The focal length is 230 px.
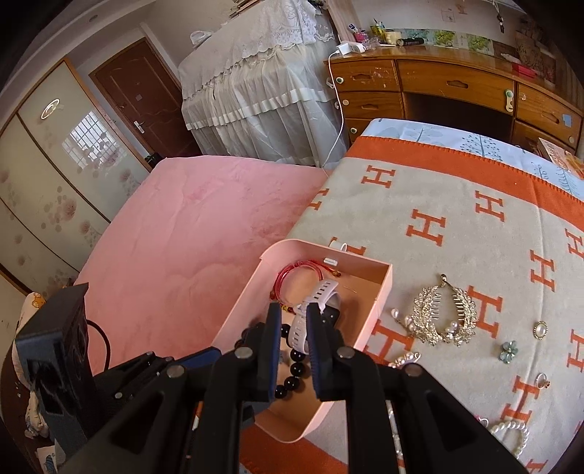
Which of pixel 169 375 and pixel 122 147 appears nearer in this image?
pixel 169 375

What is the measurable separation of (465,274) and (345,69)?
982 millimetres

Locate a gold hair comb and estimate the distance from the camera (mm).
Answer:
(443, 314), 175 mm

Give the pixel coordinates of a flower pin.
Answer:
(508,352)

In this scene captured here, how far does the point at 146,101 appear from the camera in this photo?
75.41 inches

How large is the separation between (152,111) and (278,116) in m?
2.24

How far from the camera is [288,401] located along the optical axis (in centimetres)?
18.6

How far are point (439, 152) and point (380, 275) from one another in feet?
0.85

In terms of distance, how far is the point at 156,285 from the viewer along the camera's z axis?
59.6 cm

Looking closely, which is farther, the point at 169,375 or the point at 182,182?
the point at 182,182

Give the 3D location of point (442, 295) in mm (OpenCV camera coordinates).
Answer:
(150, 44, 184)

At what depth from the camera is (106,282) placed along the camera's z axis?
79.7cm

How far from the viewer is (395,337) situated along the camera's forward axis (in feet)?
0.61

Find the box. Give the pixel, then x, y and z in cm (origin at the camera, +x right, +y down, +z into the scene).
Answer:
(383,288), at (7.4, 3.0, 17.2)

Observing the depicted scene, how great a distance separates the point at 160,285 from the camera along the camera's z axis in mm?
589

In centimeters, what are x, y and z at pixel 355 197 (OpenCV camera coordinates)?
(8.8, -7.6, 30.0)

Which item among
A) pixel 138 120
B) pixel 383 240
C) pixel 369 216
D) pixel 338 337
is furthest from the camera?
pixel 138 120

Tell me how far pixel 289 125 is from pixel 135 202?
1.10 metres

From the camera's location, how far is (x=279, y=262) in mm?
259

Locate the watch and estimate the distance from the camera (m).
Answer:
(321, 295), 0.185 m

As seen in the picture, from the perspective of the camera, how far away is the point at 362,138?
0.37 m
